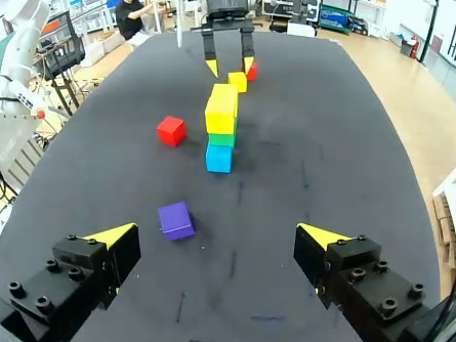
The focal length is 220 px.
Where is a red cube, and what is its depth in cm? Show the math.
Pixel: (171, 130)
Opposite edges: (157, 127), (185, 135)
Size in the image = sqrt((185 - 157)^2 + (135 - 127)^2) = 29 px
Physical size: about 4.3 cm
Distance = focal length * physical size / size in the image = 220 * 4.3 / 29 = 32.6 cm
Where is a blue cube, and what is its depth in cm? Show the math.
Pixel: (219, 154)
Opposite edges: (217, 171), (219, 145)
Size in the image = sqrt((219 - 217)^2 + (171 - 145)^2) = 26 px
Physical size: about 3.3 cm
Distance = focal length * physical size / size in the image = 220 * 3.3 / 26 = 27.9 cm
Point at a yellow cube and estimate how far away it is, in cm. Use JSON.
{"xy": [237, 79], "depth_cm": 39.0}
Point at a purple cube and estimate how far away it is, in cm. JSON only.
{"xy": [173, 215], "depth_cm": 21.2}
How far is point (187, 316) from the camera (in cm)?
16.6
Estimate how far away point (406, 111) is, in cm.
156.6
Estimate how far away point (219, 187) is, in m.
0.27
